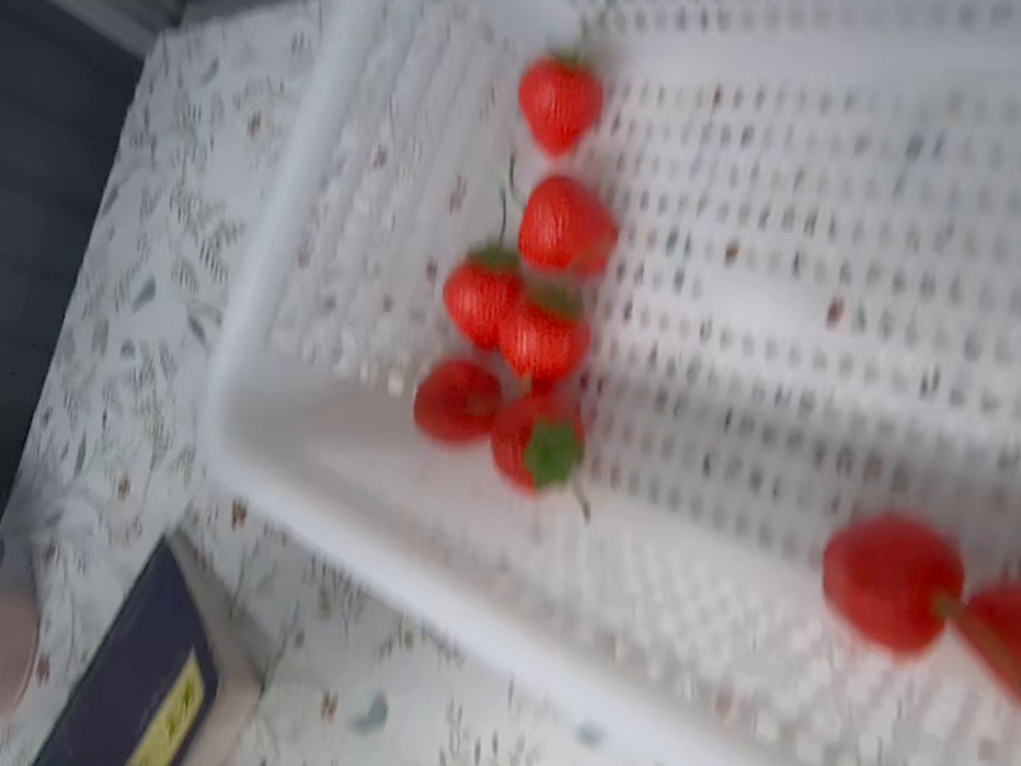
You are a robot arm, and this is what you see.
(1) Could a parallel gripper set to 0.03 m close around the strawberry at (572, 231)?
A: Yes
B: No
Solution: B
(2) Say the depth of the strawberry at (572, 231).
A: 0.168 m
B: 0.313 m
C: 0.048 m
D: 0.090 m
Solution: B
